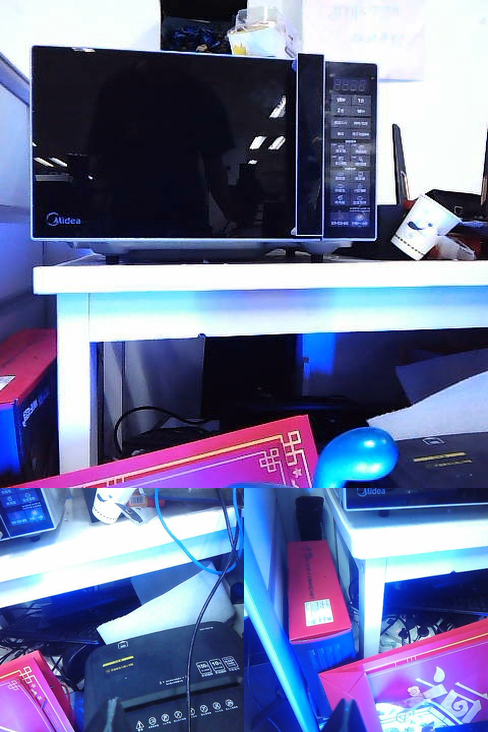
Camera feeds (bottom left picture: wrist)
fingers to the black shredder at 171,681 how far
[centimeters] 35.4
